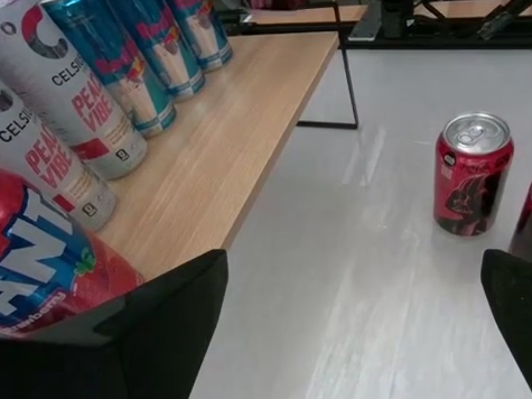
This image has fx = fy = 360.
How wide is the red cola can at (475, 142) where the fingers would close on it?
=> 5.7 centimeters.
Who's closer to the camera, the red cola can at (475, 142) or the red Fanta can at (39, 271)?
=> The red Fanta can.
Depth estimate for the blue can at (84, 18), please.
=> 27.6 centimeters.
